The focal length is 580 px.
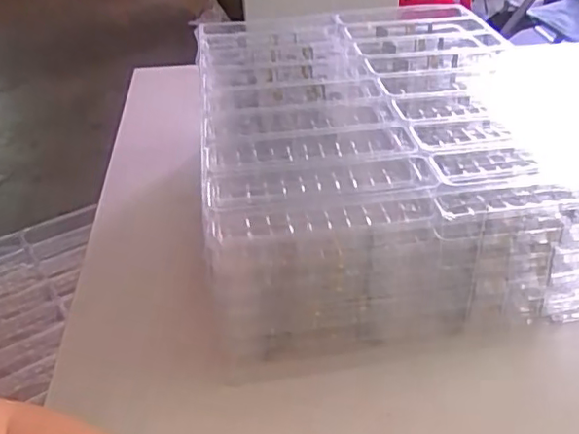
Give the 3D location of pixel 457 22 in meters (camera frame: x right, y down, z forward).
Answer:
(0.205, -0.236, 0.695)

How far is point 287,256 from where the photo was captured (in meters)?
0.416

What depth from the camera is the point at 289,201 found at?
1.448ft

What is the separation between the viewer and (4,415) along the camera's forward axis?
354mm

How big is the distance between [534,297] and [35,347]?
0.668m

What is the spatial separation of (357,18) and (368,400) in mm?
457

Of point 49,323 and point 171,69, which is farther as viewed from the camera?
point 171,69

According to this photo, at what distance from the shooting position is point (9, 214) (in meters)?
2.146

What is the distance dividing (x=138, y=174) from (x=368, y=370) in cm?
45.3

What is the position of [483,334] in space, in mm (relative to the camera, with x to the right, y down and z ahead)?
(171, 103, 498)

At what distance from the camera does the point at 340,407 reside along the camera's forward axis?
44.6 centimetres

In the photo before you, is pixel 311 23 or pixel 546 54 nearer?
pixel 311 23

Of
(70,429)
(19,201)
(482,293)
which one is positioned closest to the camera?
(70,429)

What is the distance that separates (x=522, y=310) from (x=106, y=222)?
1.511ft

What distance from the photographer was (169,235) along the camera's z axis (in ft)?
2.068

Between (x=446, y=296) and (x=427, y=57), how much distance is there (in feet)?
0.941

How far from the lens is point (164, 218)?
657 millimetres

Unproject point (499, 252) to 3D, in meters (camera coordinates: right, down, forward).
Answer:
(0.175, 0.030, 0.471)

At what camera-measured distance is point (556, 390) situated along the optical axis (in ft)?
1.468

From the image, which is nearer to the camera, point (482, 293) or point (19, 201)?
point (482, 293)

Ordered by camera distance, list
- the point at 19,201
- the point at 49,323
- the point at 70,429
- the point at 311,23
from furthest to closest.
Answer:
1. the point at 19,201
2. the point at 49,323
3. the point at 311,23
4. the point at 70,429

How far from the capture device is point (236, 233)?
41.3 centimetres

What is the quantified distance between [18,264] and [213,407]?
0.621 metres
